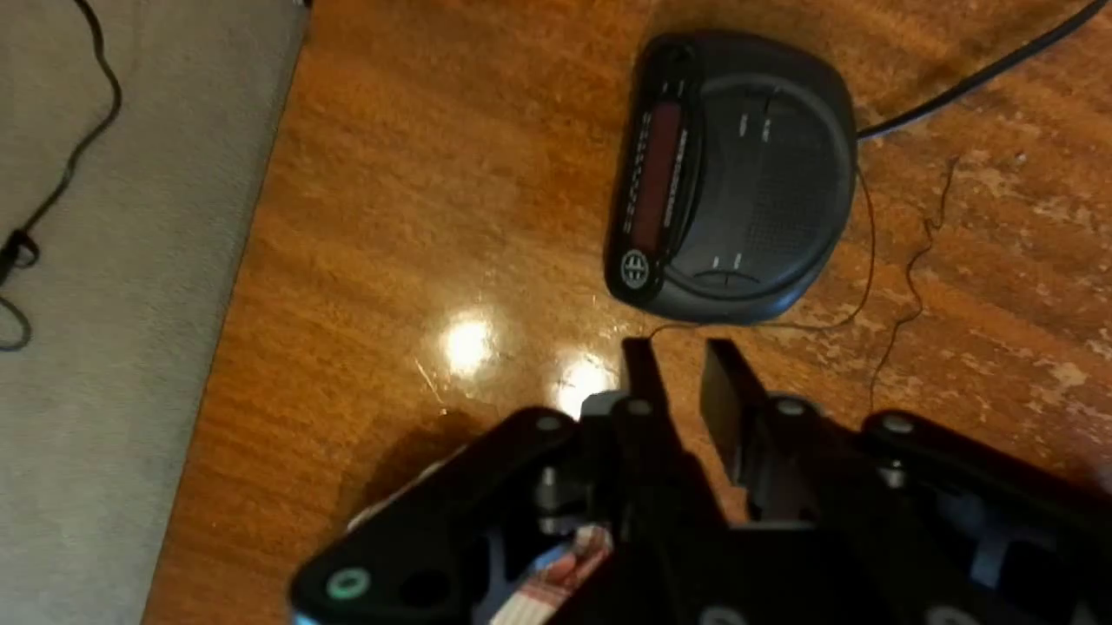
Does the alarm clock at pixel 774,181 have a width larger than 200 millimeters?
no
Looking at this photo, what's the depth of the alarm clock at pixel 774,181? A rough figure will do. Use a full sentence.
Looking through the camera, the alarm clock at pixel 774,181 is about 29 centimeters away.
